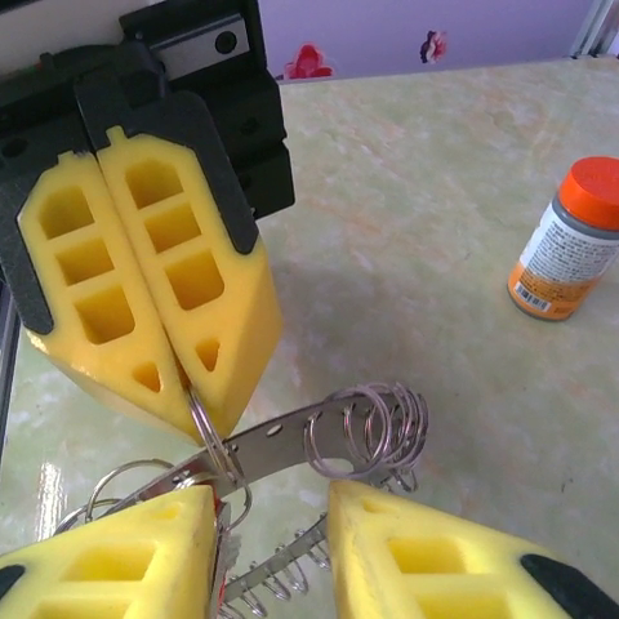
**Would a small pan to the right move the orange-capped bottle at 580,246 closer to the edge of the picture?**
No.

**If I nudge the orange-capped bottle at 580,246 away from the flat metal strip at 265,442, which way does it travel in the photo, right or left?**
Right.

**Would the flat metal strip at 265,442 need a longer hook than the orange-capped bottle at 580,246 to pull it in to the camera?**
No.

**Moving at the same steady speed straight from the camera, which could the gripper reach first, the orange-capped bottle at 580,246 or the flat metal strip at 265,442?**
The flat metal strip.

